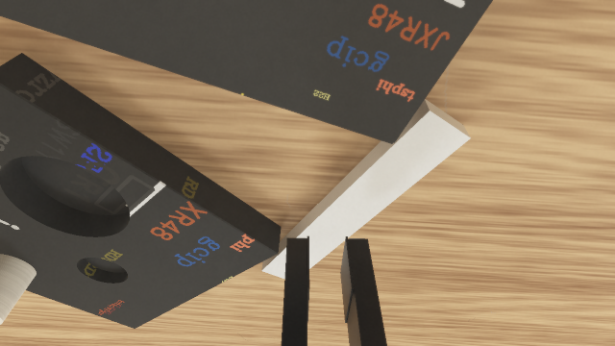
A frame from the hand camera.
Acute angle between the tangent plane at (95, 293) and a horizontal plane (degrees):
0 degrees
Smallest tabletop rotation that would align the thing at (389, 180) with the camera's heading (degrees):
31 degrees
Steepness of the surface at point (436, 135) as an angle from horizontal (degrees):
0 degrees
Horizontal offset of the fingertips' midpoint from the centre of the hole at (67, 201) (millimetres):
111 mm
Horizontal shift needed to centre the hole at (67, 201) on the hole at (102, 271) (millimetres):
57 mm
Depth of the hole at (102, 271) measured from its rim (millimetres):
7 mm
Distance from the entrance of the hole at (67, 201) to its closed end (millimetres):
14 mm
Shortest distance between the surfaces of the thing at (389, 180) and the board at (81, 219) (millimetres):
6 mm
